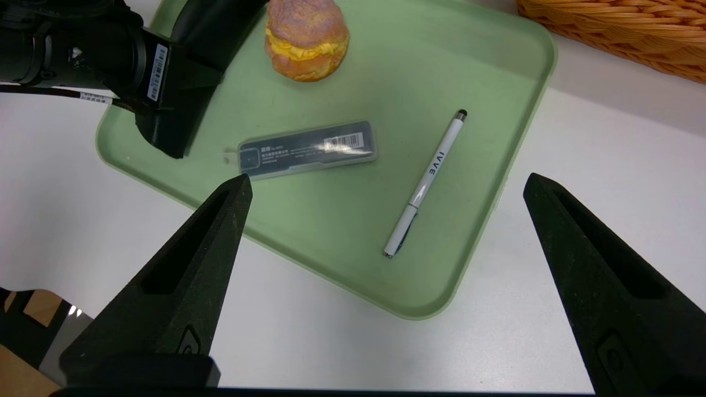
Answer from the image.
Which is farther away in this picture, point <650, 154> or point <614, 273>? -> Point <650, 154>.
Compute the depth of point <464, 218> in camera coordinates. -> 0.296 metres.
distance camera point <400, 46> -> 0.327 metres.
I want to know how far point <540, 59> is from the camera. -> 0.302 metres.
